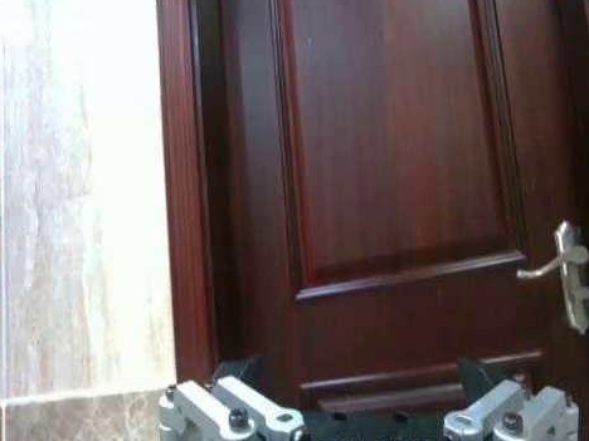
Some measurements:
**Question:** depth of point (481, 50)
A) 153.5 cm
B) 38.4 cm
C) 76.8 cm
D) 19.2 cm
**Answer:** C

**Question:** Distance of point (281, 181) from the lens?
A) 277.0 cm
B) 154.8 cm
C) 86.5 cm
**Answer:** C

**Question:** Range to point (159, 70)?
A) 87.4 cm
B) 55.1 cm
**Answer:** A

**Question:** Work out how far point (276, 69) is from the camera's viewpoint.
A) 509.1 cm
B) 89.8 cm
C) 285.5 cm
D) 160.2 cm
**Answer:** B

